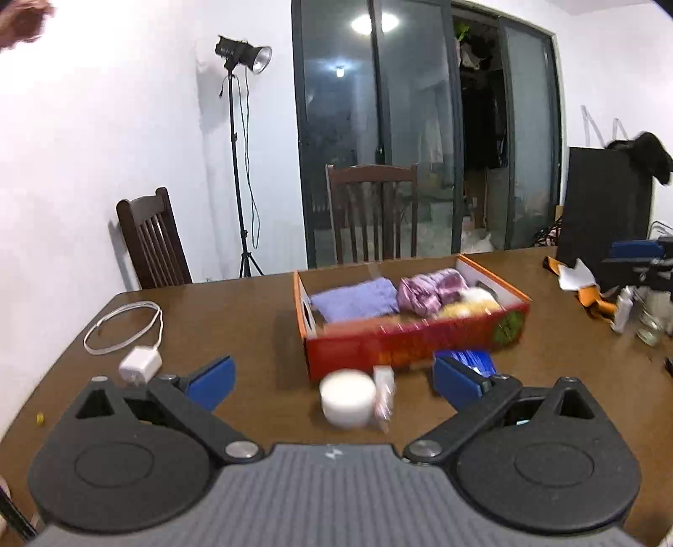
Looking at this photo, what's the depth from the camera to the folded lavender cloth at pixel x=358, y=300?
Roughly 51.2 centimetres
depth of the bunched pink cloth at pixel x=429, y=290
Roughly 51.9 centimetres
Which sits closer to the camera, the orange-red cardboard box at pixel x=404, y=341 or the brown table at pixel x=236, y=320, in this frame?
The orange-red cardboard box
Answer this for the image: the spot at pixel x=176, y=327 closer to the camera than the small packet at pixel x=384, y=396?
No
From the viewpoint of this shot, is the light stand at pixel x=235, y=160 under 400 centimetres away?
Yes
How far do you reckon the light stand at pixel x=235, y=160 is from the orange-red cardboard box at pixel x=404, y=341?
Roughly 154.9 centimetres
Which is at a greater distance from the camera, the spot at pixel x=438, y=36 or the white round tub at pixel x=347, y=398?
The spot at pixel x=438, y=36
